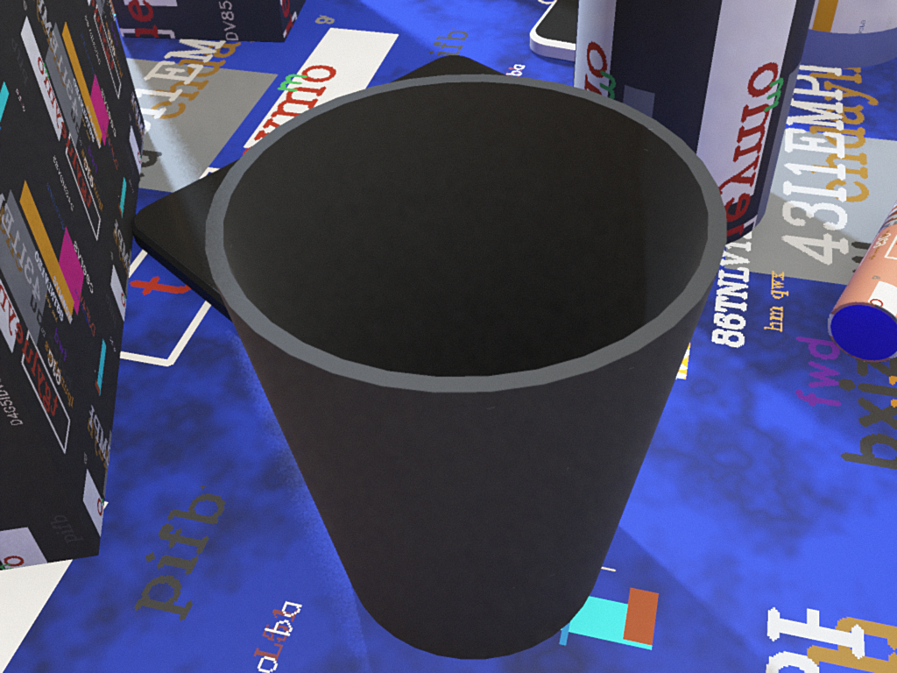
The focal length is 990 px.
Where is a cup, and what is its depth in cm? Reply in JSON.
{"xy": [468, 285], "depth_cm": 22.8}
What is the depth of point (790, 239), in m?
0.319
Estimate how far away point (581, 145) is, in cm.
19.9
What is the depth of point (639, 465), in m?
0.188
